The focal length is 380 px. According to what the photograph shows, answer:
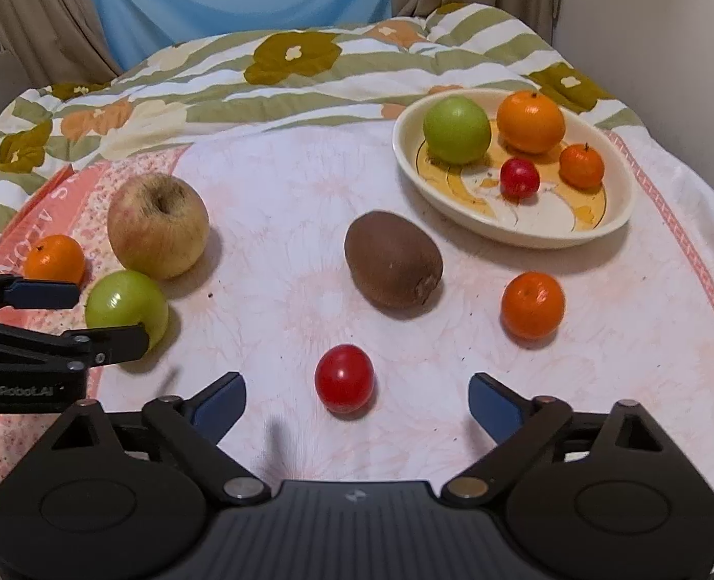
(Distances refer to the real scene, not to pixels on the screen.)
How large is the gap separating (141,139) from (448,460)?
87.8cm

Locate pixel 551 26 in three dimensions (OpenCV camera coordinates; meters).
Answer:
(0.737, -0.997, 1.046)

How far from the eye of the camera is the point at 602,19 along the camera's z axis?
779 millimetres

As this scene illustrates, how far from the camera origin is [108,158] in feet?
2.328

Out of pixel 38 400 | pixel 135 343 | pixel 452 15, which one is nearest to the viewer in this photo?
pixel 38 400

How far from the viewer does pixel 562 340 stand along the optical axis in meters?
0.202

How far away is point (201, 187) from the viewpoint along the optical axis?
12.10 inches

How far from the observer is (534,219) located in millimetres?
251

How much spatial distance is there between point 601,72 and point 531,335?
4.083 ft

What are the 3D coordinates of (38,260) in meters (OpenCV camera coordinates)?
(-0.250, -0.023, 0.221)

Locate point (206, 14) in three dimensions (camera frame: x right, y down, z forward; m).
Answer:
(-0.577, -1.063, 1.101)

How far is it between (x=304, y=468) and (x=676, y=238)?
33.5cm

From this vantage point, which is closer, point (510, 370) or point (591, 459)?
point (591, 459)

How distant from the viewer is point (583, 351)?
7.71 inches

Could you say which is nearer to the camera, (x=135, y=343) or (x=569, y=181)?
(x=135, y=343)

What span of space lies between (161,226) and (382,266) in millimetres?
134

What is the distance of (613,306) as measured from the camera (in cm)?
21.1

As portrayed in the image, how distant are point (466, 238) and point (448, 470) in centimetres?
15.1

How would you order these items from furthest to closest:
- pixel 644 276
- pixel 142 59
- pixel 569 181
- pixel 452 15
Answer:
pixel 142 59 > pixel 452 15 > pixel 569 181 > pixel 644 276

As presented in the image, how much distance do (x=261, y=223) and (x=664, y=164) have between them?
39.8 centimetres

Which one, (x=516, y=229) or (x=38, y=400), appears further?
(x=516, y=229)

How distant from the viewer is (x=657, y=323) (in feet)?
0.655

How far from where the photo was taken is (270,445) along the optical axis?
0.592ft
